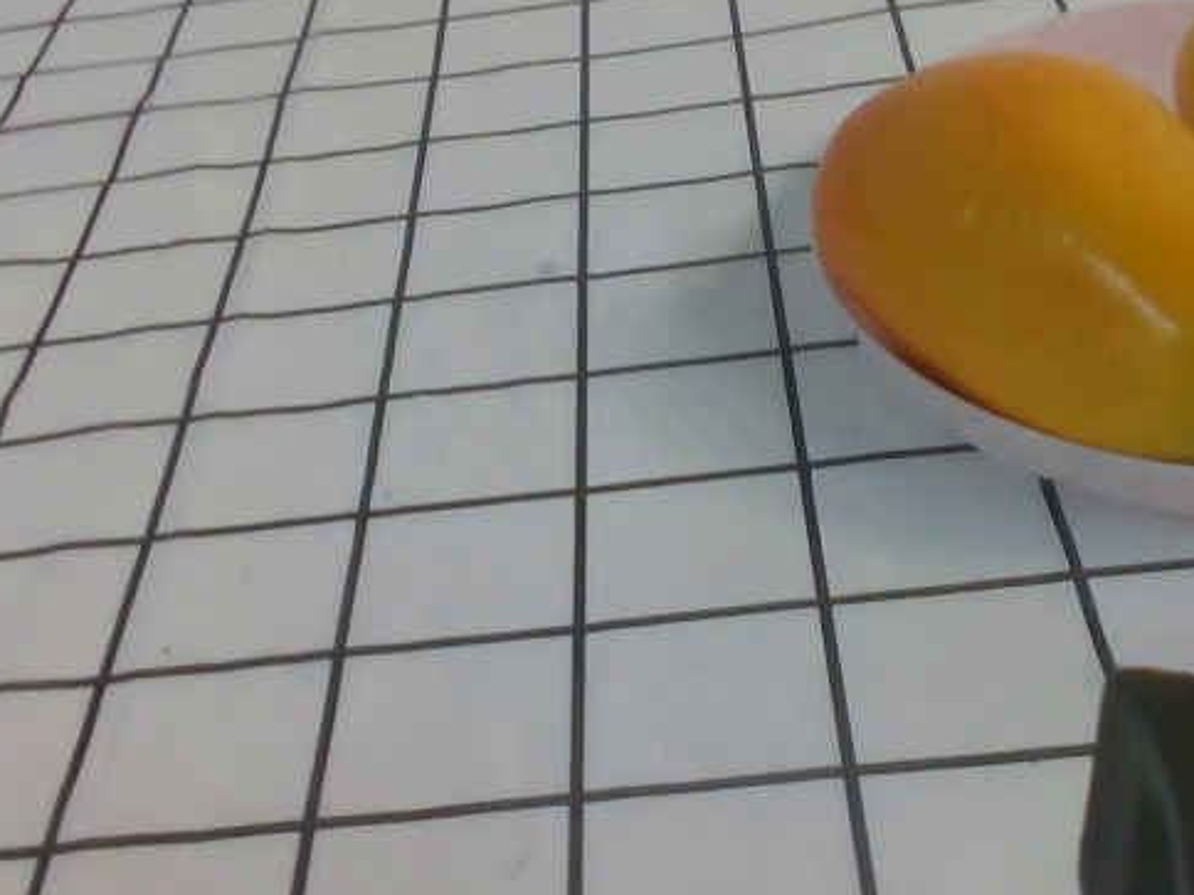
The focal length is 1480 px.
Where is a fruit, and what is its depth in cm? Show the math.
Location: (1029, 230)
Edges: (991, 407), (1188, 130)
Size in pixels = sqrt((1188 - 991)^2 + (407 - 130)^2) = 340 px
True size ≈ 6.5 cm
Distance from the camera = focal length * true size / size in pixels = 1480 * 6.5 / 340 = 28.3 cm
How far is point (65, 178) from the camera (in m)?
0.48
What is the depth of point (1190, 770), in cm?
9.4
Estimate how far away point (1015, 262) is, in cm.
28.4
